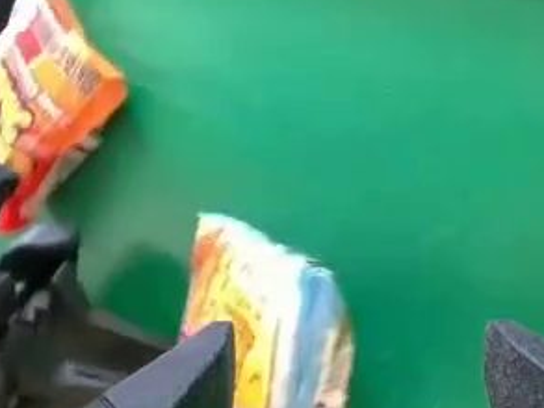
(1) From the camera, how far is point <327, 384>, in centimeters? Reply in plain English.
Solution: In camera coordinates, point <327, 384> has a depth of 18.9 centimeters.
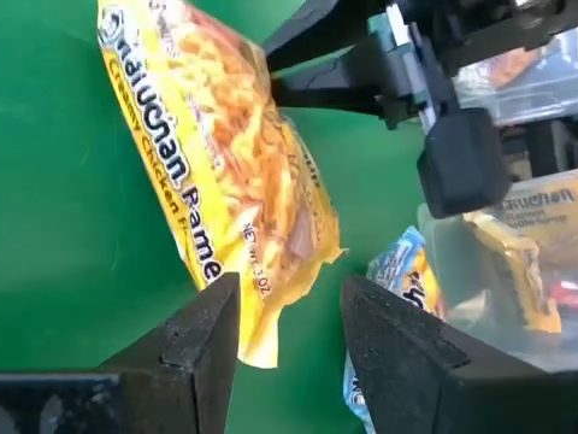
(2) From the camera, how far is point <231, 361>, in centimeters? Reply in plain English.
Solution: In camera coordinates, point <231, 361> has a depth of 8.8 centimeters.
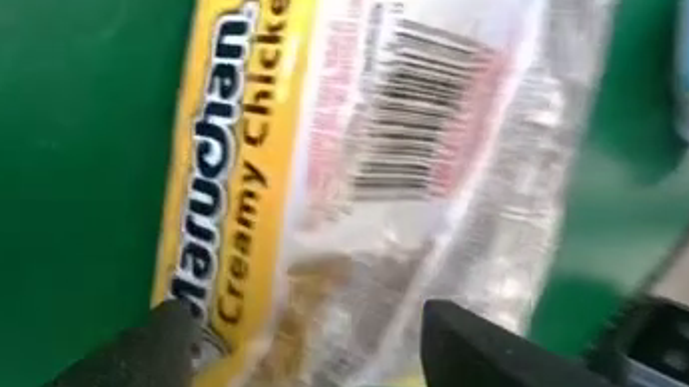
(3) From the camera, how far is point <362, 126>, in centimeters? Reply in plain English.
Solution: In camera coordinates, point <362, 126> has a depth of 10.4 centimeters.
